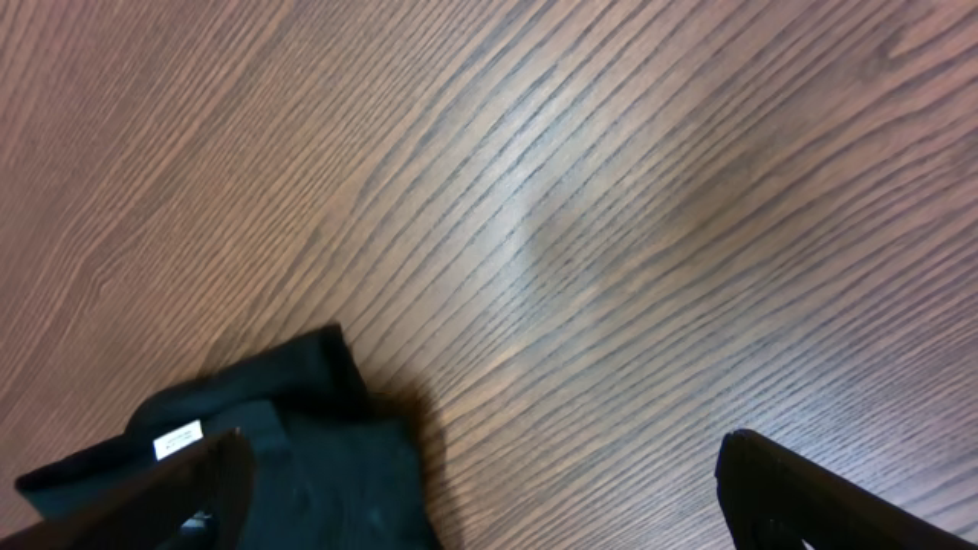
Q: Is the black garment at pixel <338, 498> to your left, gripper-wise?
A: Yes
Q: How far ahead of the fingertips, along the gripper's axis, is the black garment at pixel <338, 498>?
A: 13.4 cm ahead.
